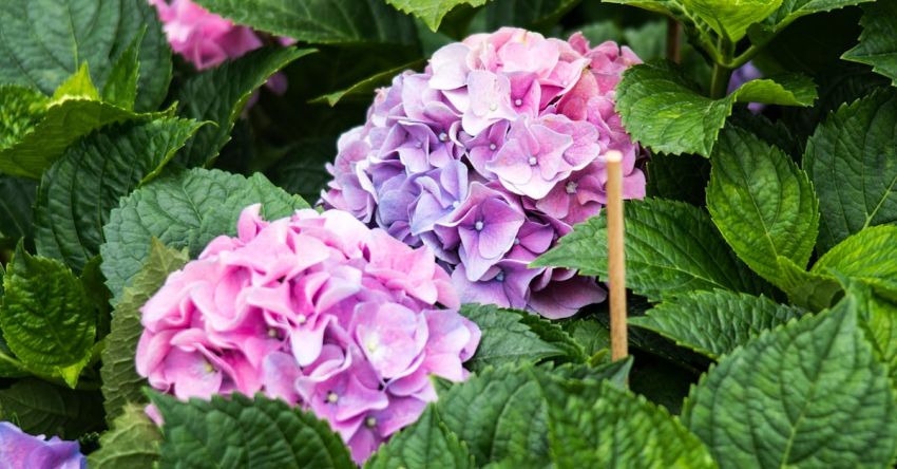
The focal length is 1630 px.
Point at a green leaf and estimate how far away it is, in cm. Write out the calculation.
Location: (657, 251)
Endpoints: (535, 260), (767, 285)
Apparent span = √((767 − 535)² + (285 − 260)²) = 233 px
Physical span ≈ 11.1 cm
Depth = focal length × physical span / apparent span = 1630 × 11.1 / 233 = 77.7 cm
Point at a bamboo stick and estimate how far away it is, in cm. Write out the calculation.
Location: (615, 256)
Endpoints: (613, 150), (617, 359)
Apparent span = √((617 − 613)² + (359 − 150)²) = 209 px
Physical span ≈ 8.7 cm
Depth = focal length × physical span / apparent span = 1630 × 8.7 / 209 = 67.9 cm
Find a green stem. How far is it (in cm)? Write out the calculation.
Location: (722, 69)
Endpoints: (717, 98), (726, 38)
Apparent span = √((726 − 717)² + (98 − 38)²) = 61 px
Physical span ≈ 3.2 cm
Depth = focal length × physical span / apparent span = 1630 × 3.2 / 61 = 85.5 cm
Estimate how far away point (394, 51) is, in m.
1.025
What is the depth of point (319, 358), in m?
0.697
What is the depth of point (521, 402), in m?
0.686
